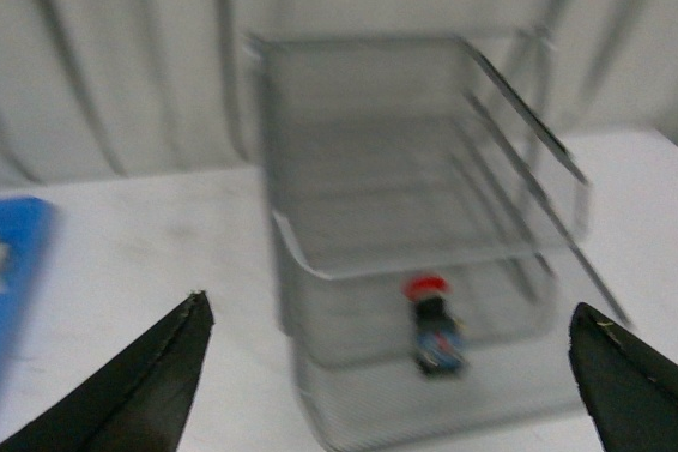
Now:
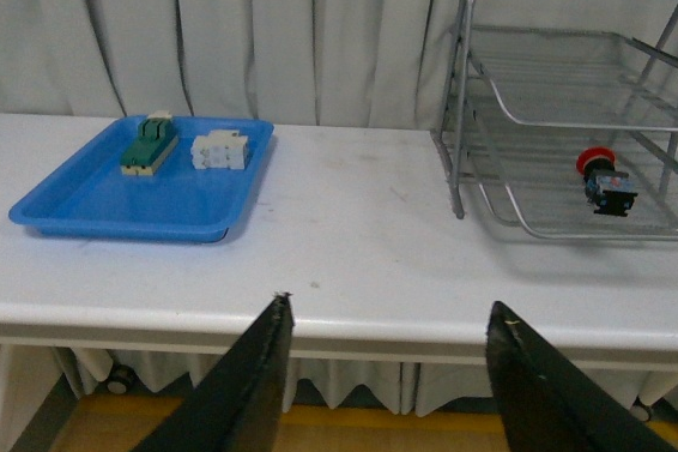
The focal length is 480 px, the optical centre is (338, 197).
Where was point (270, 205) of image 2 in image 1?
[37, 356]
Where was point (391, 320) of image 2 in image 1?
out of view
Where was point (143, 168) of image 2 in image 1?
out of view
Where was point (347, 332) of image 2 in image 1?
out of view
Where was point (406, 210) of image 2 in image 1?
[220, 330]
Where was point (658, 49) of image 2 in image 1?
[508, 82]
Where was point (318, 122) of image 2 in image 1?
[117, 172]
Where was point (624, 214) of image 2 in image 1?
[458, 377]
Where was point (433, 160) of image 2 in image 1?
[262, 222]
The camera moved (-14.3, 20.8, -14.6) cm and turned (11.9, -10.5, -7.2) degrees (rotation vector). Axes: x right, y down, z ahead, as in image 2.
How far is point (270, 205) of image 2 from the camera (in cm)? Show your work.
Match in image 1: (37, 356)
Lens distortion: small
Corrected for the turn = (37, 356) rotated by (-11.9, 10.5, 7.2) degrees = (107, 419)
Parallax in y = 419 - 205 = 214 px
Pixels from centre = 419 - 197 = 222 px
Depth = (focal length * move down - pixels from centre * move ahead) / parallax = (480 * 20.8 - 222 * (-14.6)) / 214 = (9984 - (-3241.2)) / 214 = 13225.2 / 214 = 61.8 cm
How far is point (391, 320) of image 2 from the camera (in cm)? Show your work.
Match in image 1: out of view, so can't triangulate
Depth by eye ~ 44.8 cm
